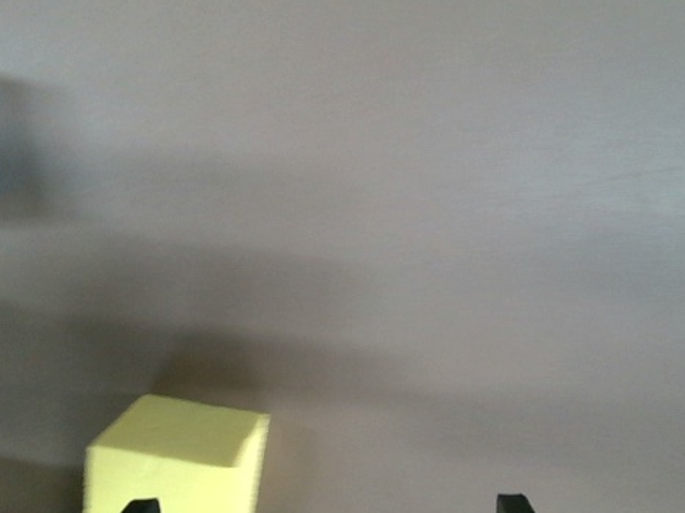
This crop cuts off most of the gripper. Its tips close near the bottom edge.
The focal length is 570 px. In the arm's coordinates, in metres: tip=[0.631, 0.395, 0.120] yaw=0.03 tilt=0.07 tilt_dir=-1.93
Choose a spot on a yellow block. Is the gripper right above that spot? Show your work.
Yellow block: at (179, 452)
Spot straight below the gripper: (349, 376)
Offset right in the picture ≈ -0.067 m
Offset up in the picture ≈ -0.015 m
Picture right, in the arm's axes = (cos(yaw), sin(yaw)) = (cos(0.03), sin(0.03)) = (1.000, 0.030)
Picture up, in the arm's axes = (-sin(yaw), cos(yaw)) = (-0.030, 1.000)
Move = offset right × picture right + offset up × picture up = -0.067 × (1.000, 0.030) + (-0.015) × (-0.030, 1.000) = (-0.067, -0.017) m
Target = tip + move = (0.631, 0.395) + (-0.067, -0.017) = (0.564, 0.378) m
Length of the move = √((-0.067)² + (-0.017)²) = 0.069 m
Lined up (within 0.02 m)? 0.069 ≥ 0.02, so no
